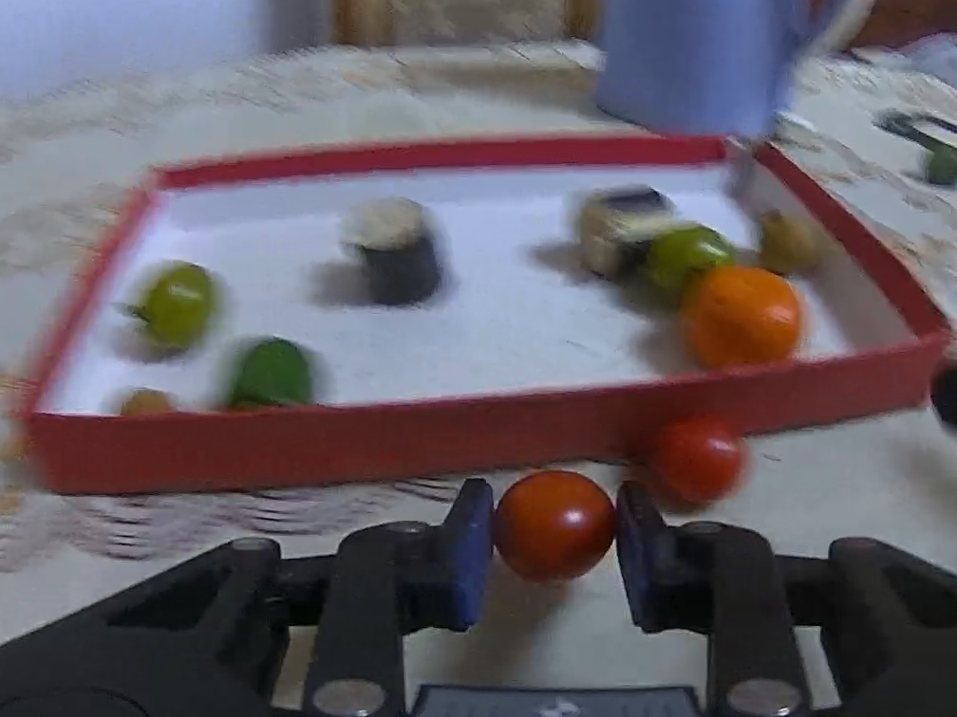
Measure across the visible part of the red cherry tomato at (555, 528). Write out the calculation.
Actual span: about 2.3 cm
Endpoints: (555, 469), (555, 582)
Span in pixels = 582 - 469 = 113 px
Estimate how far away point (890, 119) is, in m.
0.554
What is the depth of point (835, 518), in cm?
19.5
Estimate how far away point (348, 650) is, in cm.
6.8
